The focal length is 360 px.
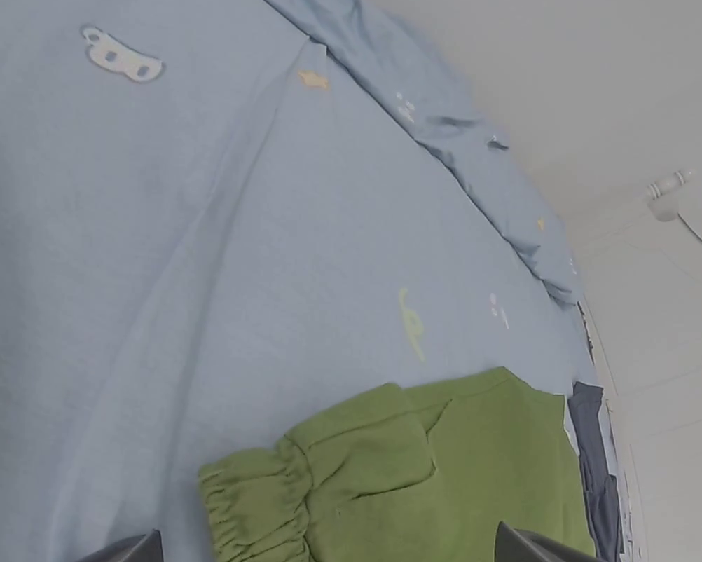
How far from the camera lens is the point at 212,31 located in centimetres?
23.8

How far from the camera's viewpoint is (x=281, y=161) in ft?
0.703

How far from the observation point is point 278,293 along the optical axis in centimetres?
15.9

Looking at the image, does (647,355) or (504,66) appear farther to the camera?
(504,66)

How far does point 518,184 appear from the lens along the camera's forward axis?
64.5cm

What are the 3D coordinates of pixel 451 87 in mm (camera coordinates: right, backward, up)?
(167, -582, 326)

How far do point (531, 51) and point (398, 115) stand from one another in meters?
1.259

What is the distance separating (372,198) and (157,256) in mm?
187

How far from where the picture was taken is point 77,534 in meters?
0.061

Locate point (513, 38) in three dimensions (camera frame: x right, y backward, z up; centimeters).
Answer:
(61.3, -124.1, 94.3)

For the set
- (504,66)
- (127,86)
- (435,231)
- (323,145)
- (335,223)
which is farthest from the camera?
(504,66)

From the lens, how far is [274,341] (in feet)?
0.474

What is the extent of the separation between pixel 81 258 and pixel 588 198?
5.304 feet

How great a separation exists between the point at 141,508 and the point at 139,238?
90 millimetres

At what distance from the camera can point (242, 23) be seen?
0.923 ft

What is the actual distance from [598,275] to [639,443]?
0.553 meters

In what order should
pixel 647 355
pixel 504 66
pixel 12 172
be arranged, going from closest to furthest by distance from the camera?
pixel 12 172
pixel 647 355
pixel 504 66

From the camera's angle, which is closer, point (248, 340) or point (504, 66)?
point (248, 340)

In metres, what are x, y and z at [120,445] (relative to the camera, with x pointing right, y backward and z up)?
(-0.063, -0.081, -0.043)

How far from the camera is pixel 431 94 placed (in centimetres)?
48.9

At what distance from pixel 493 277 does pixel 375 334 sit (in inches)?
11.55

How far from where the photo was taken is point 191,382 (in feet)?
0.353

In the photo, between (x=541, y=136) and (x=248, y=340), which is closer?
(x=248, y=340)
